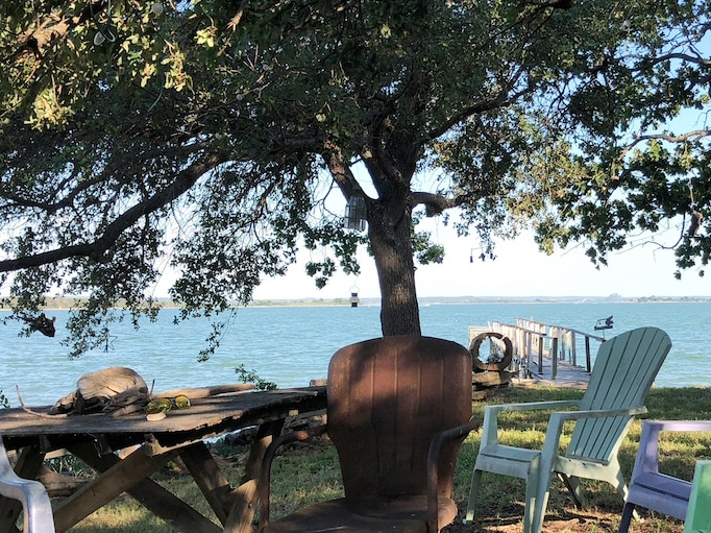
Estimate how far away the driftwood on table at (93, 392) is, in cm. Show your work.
Edge pixels: (51, 408), (148, 398)
Actual span ≈ 39.9 cm
Span in the image = √((148 - 51)² + (408 - 398)²) = 98 px
Focal length ≈ 850 px
Depth = focal length · actual span / span in the image = 850 · 39.9 / 98 = 346.1 cm
